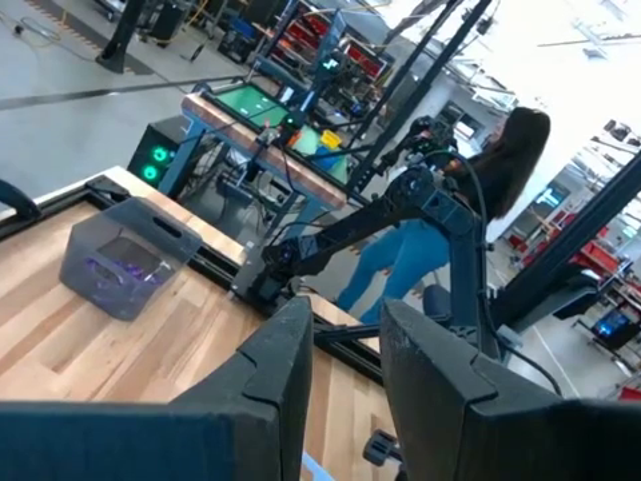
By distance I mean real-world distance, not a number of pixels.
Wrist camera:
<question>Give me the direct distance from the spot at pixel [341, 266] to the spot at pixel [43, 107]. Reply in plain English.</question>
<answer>Roughly 228 centimeters in a straight line.</answer>
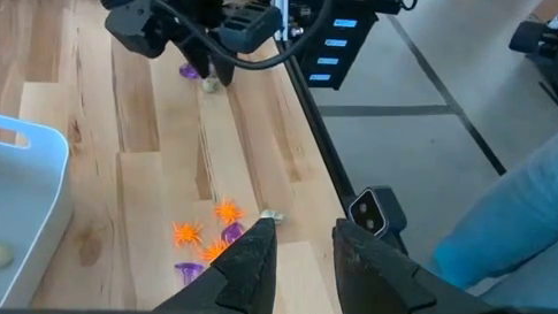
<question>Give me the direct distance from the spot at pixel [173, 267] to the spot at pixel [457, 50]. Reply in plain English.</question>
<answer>Roughly 263 centimeters in a straight line.</answer>
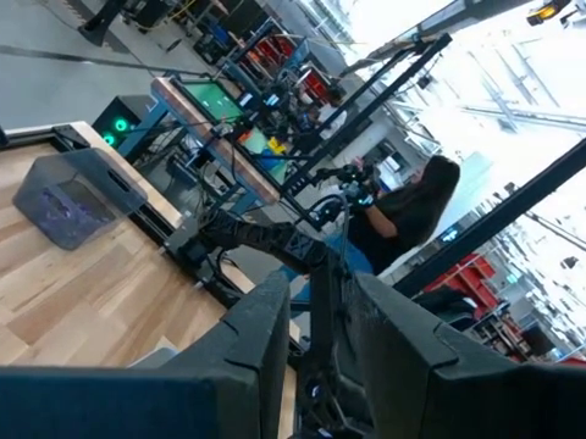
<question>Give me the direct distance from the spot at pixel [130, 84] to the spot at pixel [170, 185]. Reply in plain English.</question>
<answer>Roughly 165 centimeters in a straight line.</answer>
